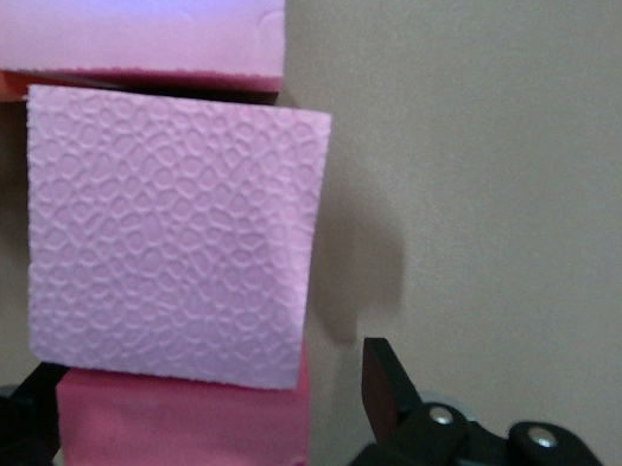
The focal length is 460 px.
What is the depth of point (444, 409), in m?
0.105
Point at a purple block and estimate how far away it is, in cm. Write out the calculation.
Location: (173, 205)
Edge pixels: (29, 221), (310, 252)
Size in the image = √((310 − 29)² + (252 − 221)²) = 283 px
Actual size ≈ 5.8 cm
Depth = focal length × actual size / size in the image = 460 × 5.8 / 283 = 9.4 cm
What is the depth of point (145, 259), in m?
0.095
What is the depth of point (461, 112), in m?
0.149
